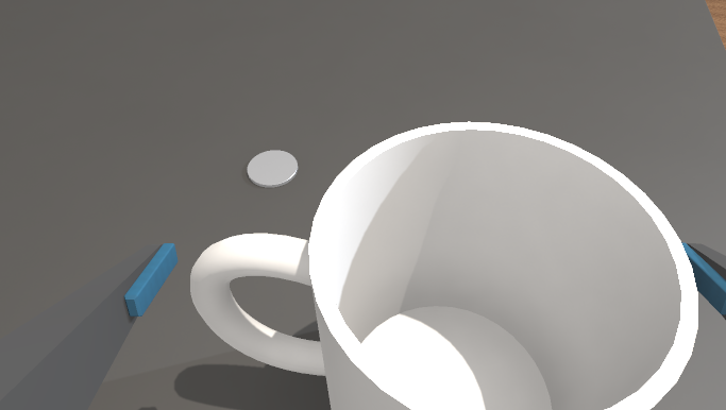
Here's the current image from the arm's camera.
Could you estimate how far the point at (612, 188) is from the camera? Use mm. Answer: about 112 millimeters
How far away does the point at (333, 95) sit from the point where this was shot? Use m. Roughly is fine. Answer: about 0.28 meters
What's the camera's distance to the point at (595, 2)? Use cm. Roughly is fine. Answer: about 36 centimeters
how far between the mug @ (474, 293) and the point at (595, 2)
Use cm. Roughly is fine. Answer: about 29 centimeters
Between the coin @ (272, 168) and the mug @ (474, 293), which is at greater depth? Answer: the coin
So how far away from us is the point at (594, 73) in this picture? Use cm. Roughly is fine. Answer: about 30 centimeters
